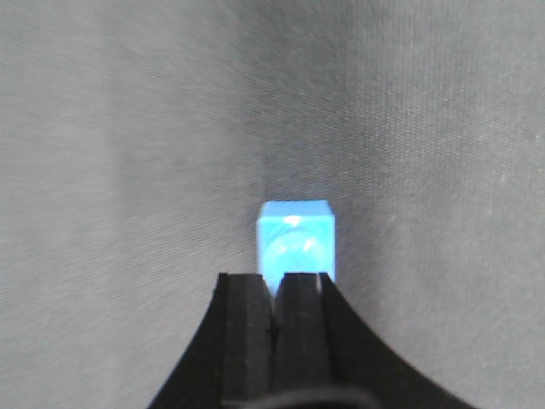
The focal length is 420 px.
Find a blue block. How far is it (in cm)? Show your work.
Pixel: (295, 230)
Endpoints: (258, 247), (334, 246)
Size in the image = √((334 − 258)² + (247 − 246)²) = 76 px
True size ≈ 3.3 cm
Depth = focal length × true size / size in the image = 420 × 3.3 / 76 = 18.2 cm
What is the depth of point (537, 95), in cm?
19.8
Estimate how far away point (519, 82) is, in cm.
19.8
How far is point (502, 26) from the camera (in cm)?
19.5
